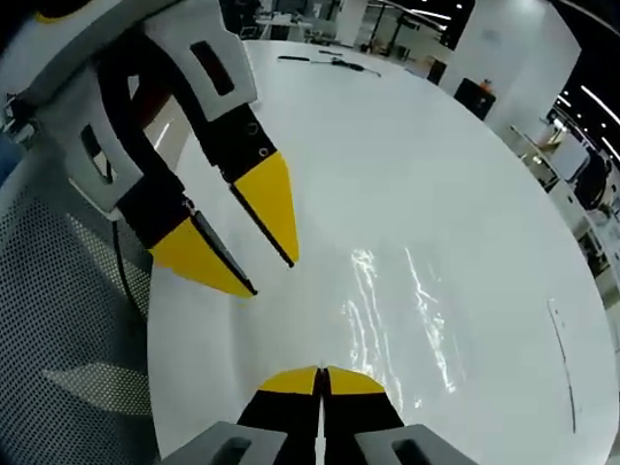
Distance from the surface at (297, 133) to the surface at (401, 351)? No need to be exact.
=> approx 35 cm
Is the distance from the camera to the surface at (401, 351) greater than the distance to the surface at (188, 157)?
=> Nope.
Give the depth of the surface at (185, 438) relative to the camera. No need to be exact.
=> It's 12 cm away.
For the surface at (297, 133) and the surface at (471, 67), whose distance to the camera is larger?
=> The surface at (471, 67) sits farther back.
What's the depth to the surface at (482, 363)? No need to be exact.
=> The depth is 20 cm.
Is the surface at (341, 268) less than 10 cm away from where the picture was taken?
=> Nope.
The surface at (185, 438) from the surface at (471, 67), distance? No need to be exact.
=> My estimate is 301 cm.
